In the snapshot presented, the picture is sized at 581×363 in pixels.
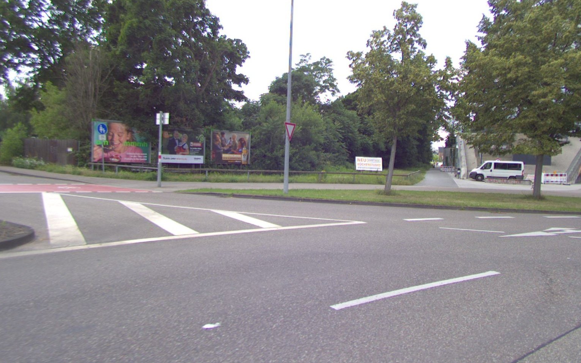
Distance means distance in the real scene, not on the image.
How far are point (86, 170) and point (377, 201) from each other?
1769 centimetres

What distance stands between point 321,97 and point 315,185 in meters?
34.1

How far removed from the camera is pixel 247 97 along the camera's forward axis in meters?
46.6

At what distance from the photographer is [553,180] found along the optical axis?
38.9m

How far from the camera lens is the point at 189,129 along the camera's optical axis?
2865cm

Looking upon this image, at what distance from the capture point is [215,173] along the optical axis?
25.0 meters

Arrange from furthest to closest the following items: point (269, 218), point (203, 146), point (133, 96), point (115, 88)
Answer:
point (203, 146)
point (133, 96)
point (115, 88)
point (269, 218)

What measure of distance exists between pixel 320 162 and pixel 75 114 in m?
22.1

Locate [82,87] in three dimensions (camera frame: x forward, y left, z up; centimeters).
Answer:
(2409, 1318, 575)

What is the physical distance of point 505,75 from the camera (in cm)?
1766

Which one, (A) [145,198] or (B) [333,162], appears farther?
(B) [333,162]

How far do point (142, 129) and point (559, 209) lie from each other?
76.0ft

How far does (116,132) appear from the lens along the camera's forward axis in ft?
82.8

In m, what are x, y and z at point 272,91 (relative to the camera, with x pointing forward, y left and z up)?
(45.44, 2.15, 10.44)

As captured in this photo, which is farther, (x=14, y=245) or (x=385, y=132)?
(x=385, y=132)

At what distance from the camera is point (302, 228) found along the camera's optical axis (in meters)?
8.45

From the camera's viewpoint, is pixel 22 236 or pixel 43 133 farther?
pixel 43 133

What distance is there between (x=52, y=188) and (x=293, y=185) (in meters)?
11.7

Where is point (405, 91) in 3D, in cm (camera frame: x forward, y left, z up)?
(1692, -522, 393)

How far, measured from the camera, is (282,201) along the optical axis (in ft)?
46.8

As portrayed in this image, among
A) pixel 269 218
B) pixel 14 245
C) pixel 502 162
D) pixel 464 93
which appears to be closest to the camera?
pixel 14 245

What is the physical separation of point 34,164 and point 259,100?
2170 cm

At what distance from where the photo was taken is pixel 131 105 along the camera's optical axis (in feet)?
83.2
